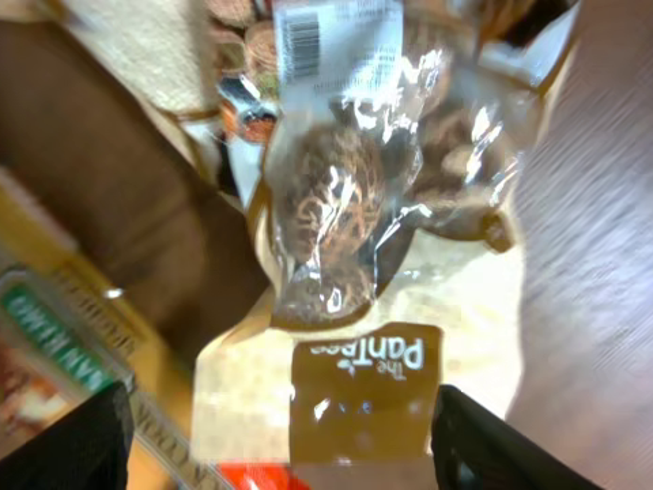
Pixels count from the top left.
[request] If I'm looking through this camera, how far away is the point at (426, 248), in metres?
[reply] 0.187m.
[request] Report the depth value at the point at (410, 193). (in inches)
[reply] 7.2in.
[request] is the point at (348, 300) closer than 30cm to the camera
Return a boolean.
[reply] True
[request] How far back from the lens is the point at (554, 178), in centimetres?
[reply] 21.9cm.
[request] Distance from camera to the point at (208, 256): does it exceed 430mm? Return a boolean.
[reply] False
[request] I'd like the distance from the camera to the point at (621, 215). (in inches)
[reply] 8.8in.
